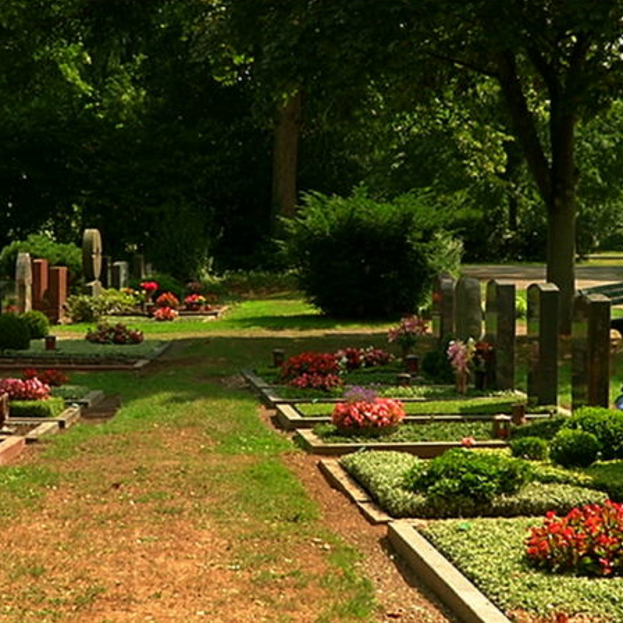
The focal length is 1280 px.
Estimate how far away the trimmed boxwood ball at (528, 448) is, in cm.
1221.9
